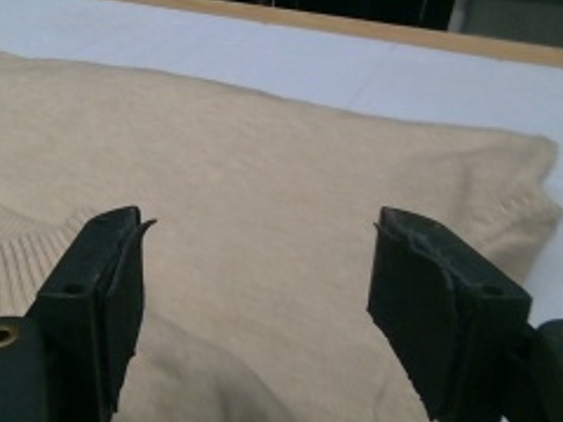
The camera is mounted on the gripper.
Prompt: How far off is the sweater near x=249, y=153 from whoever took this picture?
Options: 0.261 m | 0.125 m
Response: 0.261 m

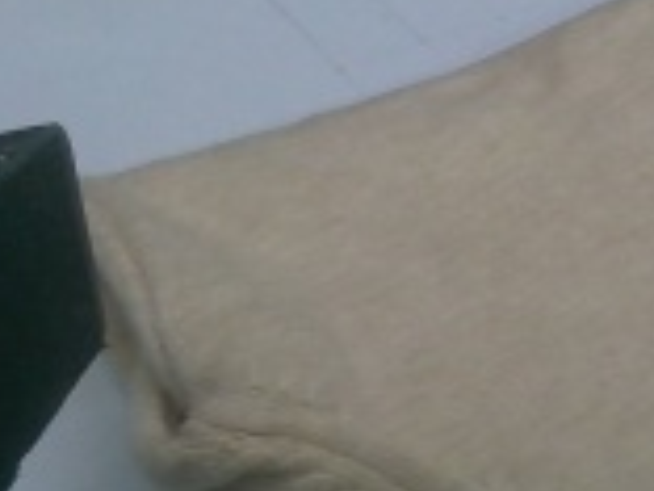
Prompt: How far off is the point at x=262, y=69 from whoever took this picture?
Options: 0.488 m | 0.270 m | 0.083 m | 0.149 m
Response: 0.270 m

